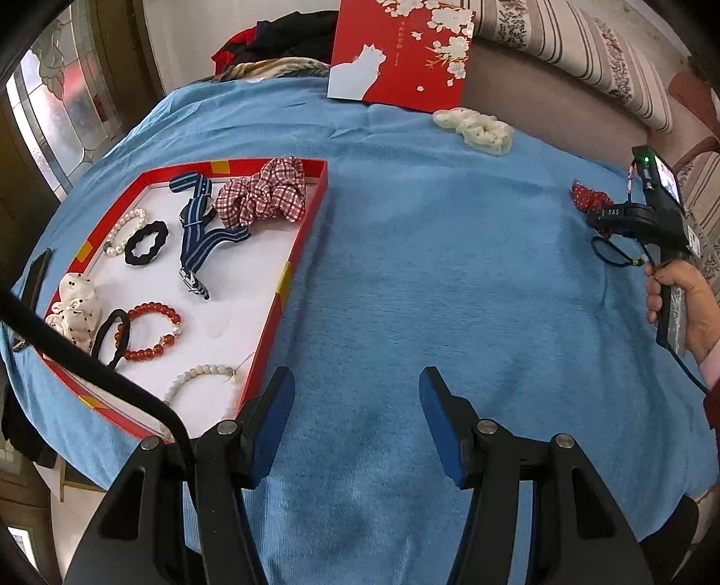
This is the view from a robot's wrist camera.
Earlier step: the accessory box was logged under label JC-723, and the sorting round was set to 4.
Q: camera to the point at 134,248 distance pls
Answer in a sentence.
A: It's about 21.2 centimetres away.
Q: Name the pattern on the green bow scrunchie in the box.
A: The bow scrunchie is red and white, not green; it's checked.
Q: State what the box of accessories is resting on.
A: A blue cloth
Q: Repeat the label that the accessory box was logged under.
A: JC-723
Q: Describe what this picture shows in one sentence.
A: Two dark gripper fingers reach over a cloth-covered surface with a red-rimmed box of bracelets and hair accessories, while a hand at the right holds another gripper device near a red scrunchie.
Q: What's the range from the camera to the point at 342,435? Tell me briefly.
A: Maybe 14.8 centimetres.
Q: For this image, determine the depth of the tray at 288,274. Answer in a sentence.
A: That's 18.0 centimetres.
